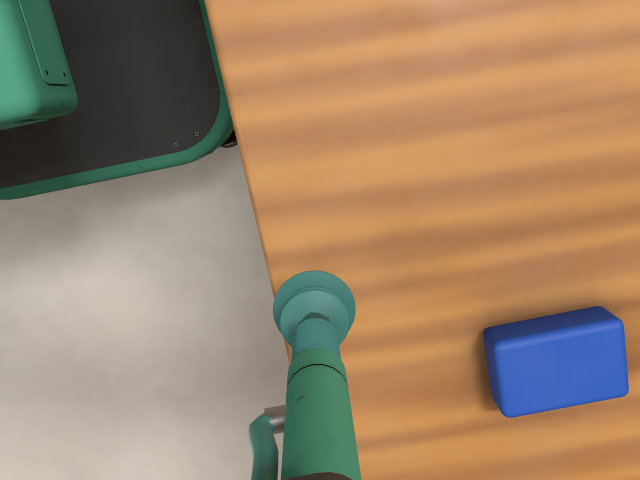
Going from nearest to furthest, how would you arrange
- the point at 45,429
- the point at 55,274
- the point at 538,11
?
the point at 538,11 < the point at 55,274 < the point at 45,429

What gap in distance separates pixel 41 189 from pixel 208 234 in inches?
14.39

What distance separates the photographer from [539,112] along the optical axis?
25.6 cm

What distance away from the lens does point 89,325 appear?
126.4 centimetres

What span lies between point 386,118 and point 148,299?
109.0 cm

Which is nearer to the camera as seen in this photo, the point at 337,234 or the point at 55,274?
the point at 337,234

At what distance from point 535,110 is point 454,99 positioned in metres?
0.037

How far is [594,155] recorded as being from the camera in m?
0.261

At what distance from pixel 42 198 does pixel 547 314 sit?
1.150m

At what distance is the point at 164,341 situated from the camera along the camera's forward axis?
1.276 m

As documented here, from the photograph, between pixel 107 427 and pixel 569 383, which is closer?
pixel 569 383

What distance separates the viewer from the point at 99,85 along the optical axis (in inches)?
35.11

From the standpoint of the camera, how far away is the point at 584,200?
266mm

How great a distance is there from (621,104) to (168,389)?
3.999 feet

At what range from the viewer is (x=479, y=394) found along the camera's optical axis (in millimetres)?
289

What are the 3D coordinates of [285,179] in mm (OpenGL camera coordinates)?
(-16, 27, -261)

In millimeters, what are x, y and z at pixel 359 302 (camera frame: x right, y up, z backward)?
(19, -30, -276)

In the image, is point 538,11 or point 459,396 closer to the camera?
point 538,11

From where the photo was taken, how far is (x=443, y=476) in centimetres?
30.0

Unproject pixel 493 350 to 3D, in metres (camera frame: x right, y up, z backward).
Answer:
(0.079, -0.050, -0.262)

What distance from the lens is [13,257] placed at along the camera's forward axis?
1.224 meters

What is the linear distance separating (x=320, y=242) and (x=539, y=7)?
139mm

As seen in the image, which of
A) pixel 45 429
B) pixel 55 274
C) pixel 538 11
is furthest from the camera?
pixel 45 429
